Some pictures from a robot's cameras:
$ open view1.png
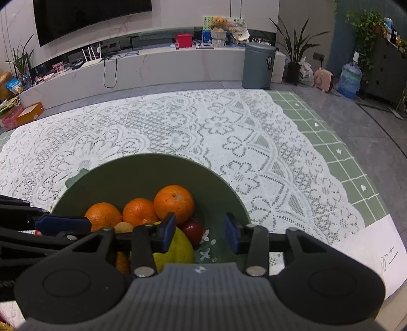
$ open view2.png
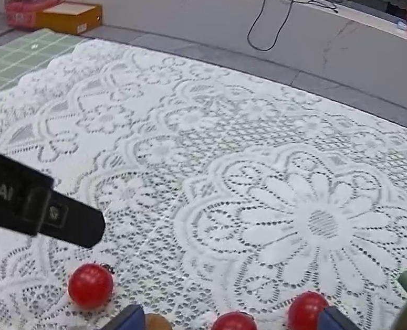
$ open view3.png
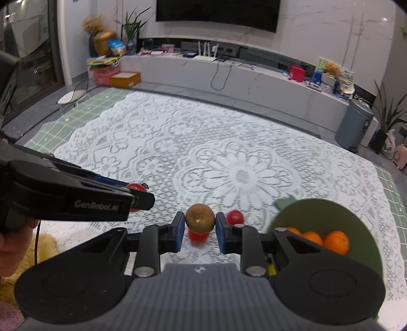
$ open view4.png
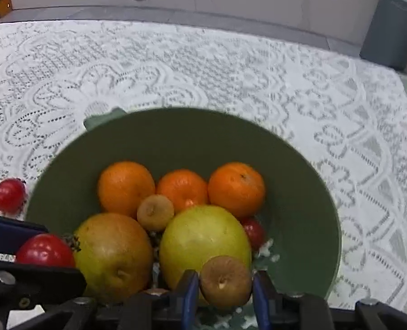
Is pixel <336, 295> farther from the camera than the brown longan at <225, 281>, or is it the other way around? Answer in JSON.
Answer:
{"estimate": "pixel <336, 295>"}
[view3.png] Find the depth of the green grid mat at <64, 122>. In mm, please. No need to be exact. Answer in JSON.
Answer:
{"estimate_mm": 474}
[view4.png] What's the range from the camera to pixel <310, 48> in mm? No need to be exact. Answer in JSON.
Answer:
{"estimate_mm": 557}
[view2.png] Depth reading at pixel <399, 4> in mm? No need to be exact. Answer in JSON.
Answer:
{"estimate_mm": 1625}
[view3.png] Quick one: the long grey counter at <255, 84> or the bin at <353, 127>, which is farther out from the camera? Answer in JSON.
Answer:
{"estimate": "long grey counter"}
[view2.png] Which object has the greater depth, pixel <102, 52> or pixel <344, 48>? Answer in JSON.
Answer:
{"estimate": "pixel <344, 48>"}
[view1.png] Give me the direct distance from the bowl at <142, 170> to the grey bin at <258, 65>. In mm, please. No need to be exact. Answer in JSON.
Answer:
{"estimate_mm": 1464}
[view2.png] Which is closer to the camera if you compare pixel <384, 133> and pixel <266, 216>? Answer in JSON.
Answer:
{"estimate": "pixel <266, 216>"}
